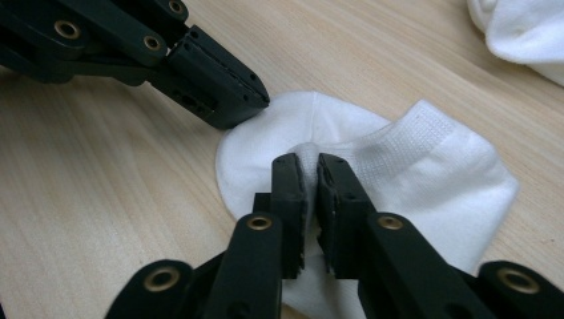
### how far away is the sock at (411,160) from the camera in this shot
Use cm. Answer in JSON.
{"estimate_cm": 8.7}

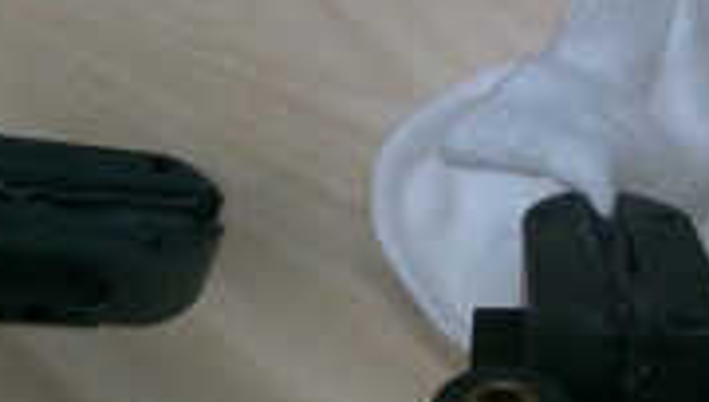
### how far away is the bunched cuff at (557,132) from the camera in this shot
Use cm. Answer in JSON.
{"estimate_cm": 13.9}

